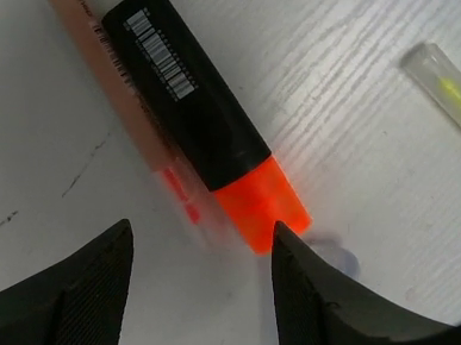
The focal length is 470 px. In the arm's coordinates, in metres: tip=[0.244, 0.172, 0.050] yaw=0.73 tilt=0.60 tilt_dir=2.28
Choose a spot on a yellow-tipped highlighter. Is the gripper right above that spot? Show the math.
Yellow-tipped highlighter: pixel (429, 67)
Where the gripper would land: (202, 192)
Gap right in the picture ≈ 0.084 m
Gap up in the picture ≈ 0.050 m
Picture right, in the arm's axes = (cos(yaw), sin(yaw)) = (cos(0.73), sin(0.73)) = (0.745, 0.667)
Picture up, in the arm's axes = (-sin(yaw), cos(yaw)) = (-0.667, 0.745)
Move = gap right × picture right + gap up × picture up = 0.084 × (0.745, 0.667) + 0.050 × (-0.667, 0.745) = (0.029, 0.093) m
Target = tip + move = (0.244, 0.172) + (0.029, 0.093) = (0.273, 0.265) m
Distance to move = √(0.029² + 0.093²) = 0.097 m
Lined up (within 0.02 m)? 0.097 ≥ 0.02, so no
